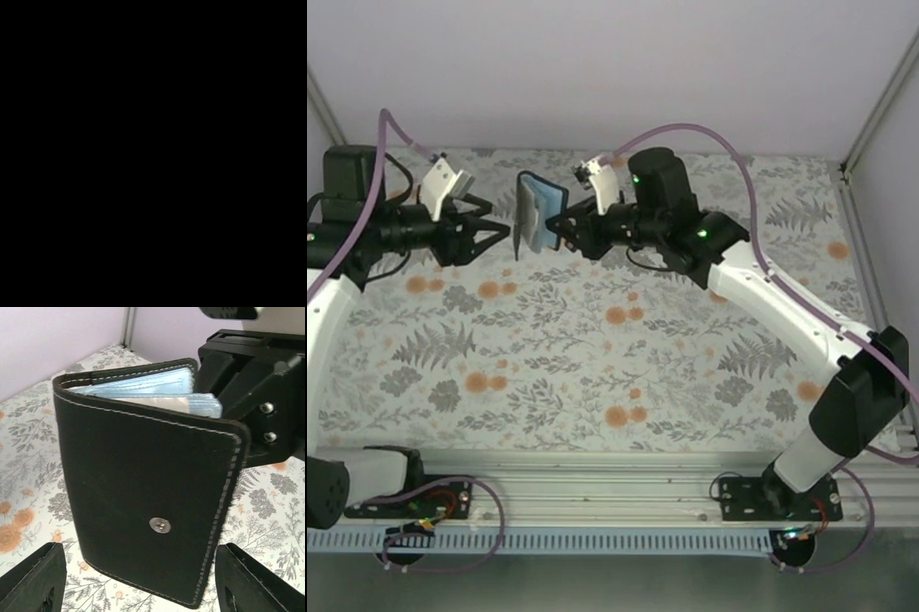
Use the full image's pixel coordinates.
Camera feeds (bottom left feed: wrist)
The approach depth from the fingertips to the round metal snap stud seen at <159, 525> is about 0.8 inches.
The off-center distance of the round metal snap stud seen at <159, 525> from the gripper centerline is 0.3 inches to the right.
